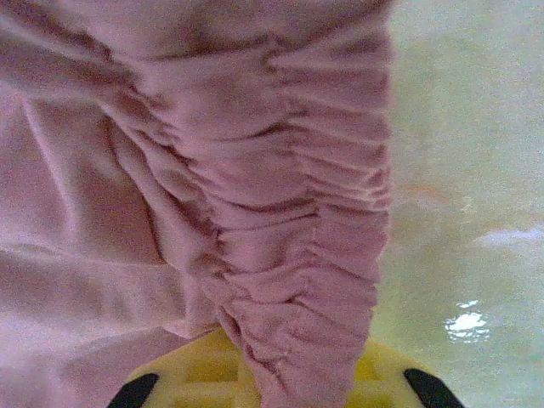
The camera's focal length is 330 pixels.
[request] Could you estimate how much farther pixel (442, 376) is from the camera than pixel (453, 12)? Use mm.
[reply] Approx. 23 millimetres
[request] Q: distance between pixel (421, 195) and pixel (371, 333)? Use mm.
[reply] Approx. 41 millimetres
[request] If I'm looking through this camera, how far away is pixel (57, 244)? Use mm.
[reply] Approx. 81 millimetres
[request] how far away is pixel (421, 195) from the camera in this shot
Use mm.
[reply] Approx. 79 millimetres
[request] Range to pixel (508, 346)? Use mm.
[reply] Approx. 83 millimetres
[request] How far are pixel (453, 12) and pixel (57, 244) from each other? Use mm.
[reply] Approx. 104 millimetres
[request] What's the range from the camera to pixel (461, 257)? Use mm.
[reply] Approx. 80 millimetres
